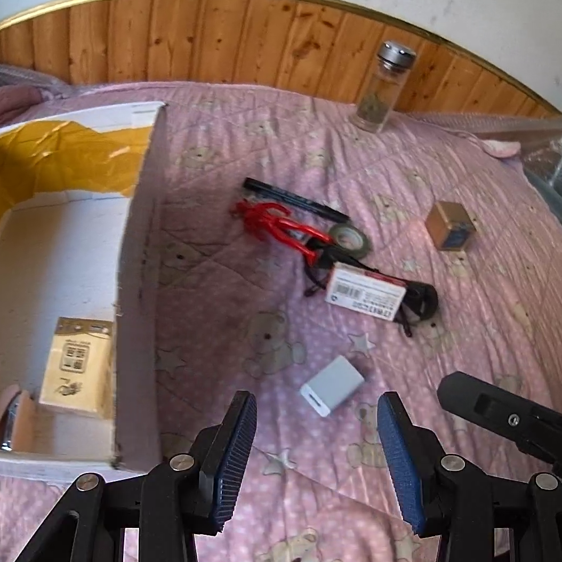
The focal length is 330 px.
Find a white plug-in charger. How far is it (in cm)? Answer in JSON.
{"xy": [339, 378], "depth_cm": 26.0}
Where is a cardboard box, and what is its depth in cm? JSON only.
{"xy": [40, 226], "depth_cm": 26.7}
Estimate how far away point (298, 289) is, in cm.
31.3
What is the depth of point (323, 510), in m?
0.217
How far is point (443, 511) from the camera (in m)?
0.061
